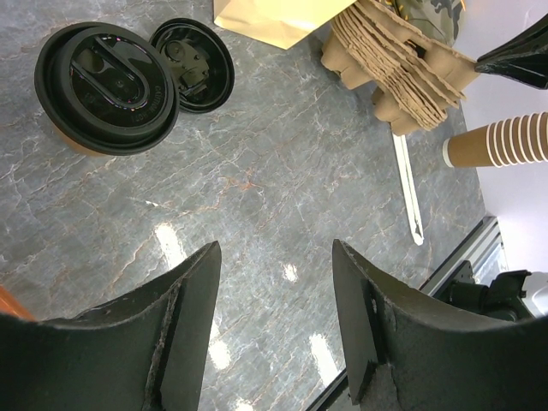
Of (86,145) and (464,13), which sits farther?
(464,13)

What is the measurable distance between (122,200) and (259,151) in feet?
0.55

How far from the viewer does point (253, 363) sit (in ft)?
1.27

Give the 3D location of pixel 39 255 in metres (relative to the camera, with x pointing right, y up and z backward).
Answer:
(-0.195, -0.040, -0.270)

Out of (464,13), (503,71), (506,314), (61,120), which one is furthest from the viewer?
(464,13)

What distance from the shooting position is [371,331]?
0.280ft

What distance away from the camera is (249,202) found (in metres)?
0.40

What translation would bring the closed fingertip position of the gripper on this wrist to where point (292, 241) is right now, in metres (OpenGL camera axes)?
(0.019, -0.027, -0.285)

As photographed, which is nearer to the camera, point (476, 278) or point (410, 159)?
point (410, 159)

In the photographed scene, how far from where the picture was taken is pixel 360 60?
0.43 meters

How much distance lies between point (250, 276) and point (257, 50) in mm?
278

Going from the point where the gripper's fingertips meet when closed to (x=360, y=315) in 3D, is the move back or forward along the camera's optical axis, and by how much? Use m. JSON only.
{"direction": "back", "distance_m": 0.052}

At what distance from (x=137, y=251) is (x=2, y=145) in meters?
0.14

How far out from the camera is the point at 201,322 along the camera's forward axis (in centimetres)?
11.2

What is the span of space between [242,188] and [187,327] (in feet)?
0.99

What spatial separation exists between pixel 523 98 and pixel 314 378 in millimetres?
717

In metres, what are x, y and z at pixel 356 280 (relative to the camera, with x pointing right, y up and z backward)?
(0.023, -0.022, -0.100)

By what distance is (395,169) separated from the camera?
585 millimetres

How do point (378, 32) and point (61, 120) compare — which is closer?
point (61, 120)

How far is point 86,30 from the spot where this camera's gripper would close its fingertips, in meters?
0.18

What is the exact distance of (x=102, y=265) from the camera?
11.74 inches

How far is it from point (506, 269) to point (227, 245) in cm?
82.9

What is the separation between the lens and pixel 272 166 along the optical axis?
16.59 inches

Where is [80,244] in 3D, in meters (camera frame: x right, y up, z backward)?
(-0.172, -0.033, -0.289)

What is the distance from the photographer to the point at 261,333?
39.7 cm

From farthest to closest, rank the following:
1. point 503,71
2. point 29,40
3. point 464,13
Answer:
point 464,13 > point 503,71 > point 29,40

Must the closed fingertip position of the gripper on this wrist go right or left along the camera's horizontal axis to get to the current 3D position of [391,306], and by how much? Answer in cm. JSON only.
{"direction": "right", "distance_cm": 2.8}
